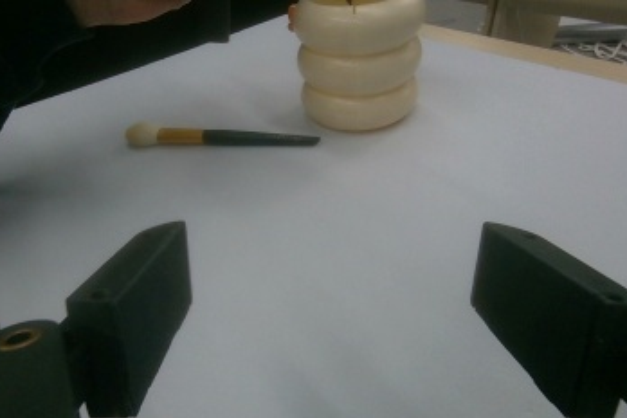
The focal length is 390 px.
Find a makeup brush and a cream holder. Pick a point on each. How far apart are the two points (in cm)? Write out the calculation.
Makeup brush: pixel (145, 134), depth ≈ 35.2 cm
Cream holder: pixel (361, 53), depth ≈ 28.2 cm
Difference across the image ≈ 18.8 cm
Depth difference = 35.2 − 28.2 = 7.0 cm
Total distance = √(difference across the image² + depth difference²) = √(18.8² + 7.0²) = 20.1 cm
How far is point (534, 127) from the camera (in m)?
0.309
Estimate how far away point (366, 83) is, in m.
0.297
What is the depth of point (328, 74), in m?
0.300
